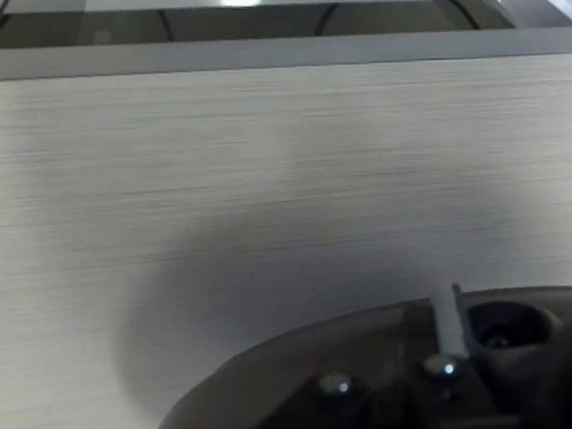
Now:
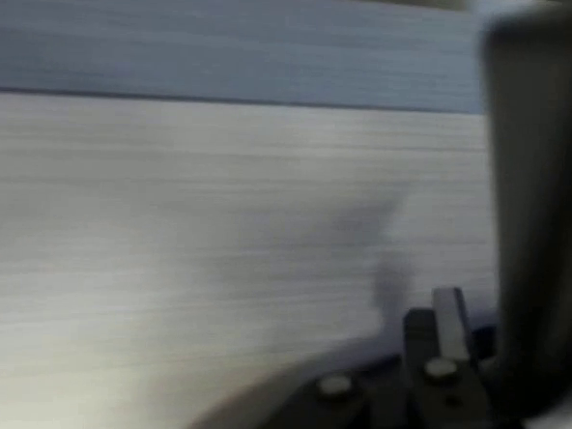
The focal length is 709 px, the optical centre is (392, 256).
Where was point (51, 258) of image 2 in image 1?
[263, 168]
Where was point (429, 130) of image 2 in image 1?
[414, 76]
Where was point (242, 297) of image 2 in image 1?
[351, 193]
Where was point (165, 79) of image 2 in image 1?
[300, 66]
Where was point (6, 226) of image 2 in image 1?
[245, 148]
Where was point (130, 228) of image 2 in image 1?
[294, 147]
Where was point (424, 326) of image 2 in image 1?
on the gripper
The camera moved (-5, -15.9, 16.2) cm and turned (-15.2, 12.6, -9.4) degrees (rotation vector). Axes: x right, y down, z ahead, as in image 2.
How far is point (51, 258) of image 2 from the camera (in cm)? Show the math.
Same point in image 1: (263, 168)
Lens distortion: small
With the camera's turn undone = (263, 168) rotated by (15.2, -12.6, 9.4) degrees = (110, -86)
Disparity in y = -86 - 258 = -344 px
Pixels from centre = -86 - 256 = -342 px
Depth = (focal length * move down - pixels from centre * move ahead) / disparity = (709 * (-15.9) - (-342) * 16.2) / (-344) = (-11273.1 - (-5540.4)) / (-344) = -5732.7 / (-344) = 16.7 cm
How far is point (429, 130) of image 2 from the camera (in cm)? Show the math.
Same point in image 1: (414, 76)
Lens distortion: small
With the camera's turn undone = (414, 76) rotated by (15.2, -12.6, 9.4) degrees = (300, -155)
Disparity in y = -155 - 130 = -285 px
Pixels from centre = -155 - 256 = -411 px
Depth = (focal length * move down - pixels from centre * move ahead) / disparity = (709 * (-15.9) - (-411) * 16.2) / (-285) = (-11273.1 - (-6658.2)) / (-285) = -4614.9 / (-285) = 16.2 cm
